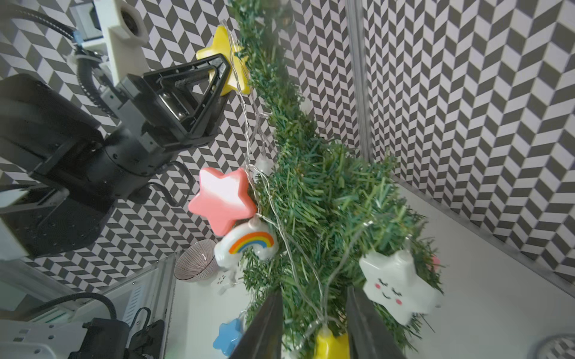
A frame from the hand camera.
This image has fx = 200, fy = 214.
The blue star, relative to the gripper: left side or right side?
Confirmed: left.
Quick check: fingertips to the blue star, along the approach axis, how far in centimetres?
Still 18 centimeters.
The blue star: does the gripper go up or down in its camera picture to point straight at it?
Down.
